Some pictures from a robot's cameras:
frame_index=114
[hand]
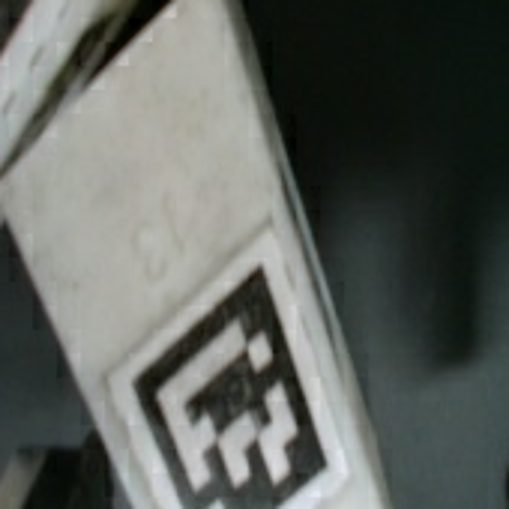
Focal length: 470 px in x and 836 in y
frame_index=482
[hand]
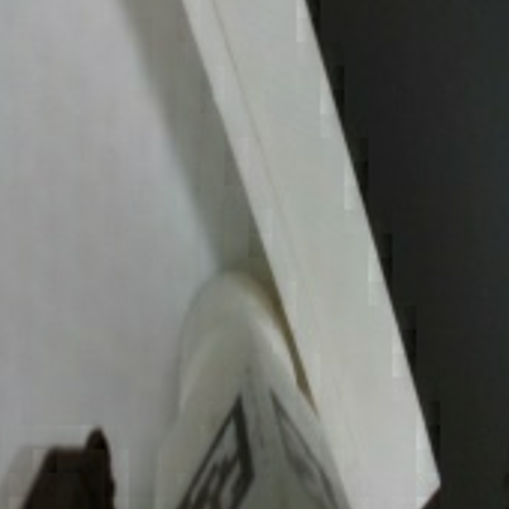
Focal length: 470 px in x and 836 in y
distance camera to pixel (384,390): 14 cm.
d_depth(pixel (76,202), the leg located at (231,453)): 5 cm.
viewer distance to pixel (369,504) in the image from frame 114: 7 cm.
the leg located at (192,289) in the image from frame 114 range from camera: 6 cm.
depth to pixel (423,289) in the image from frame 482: 17 cm.
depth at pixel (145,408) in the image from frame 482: 16 cm.
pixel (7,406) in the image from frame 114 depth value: 10 cm.
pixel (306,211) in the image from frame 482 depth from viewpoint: 13 cm.
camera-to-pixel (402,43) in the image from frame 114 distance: 8 cm.
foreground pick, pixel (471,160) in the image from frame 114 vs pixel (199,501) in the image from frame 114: Pixel (199,501) in the image from frame 114.
